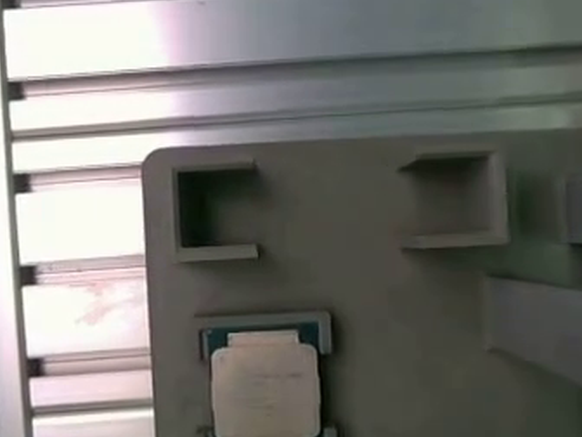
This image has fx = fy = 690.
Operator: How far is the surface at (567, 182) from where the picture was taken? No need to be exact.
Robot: ~11in
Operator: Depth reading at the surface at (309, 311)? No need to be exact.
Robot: ~11in
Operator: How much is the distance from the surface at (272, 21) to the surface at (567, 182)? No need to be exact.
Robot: ~6in
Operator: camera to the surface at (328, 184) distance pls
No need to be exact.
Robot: ~11in
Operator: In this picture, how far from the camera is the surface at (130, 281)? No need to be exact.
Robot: ~12in
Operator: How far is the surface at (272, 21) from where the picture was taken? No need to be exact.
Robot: ~12in
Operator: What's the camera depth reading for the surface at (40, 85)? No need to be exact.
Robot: ~12in
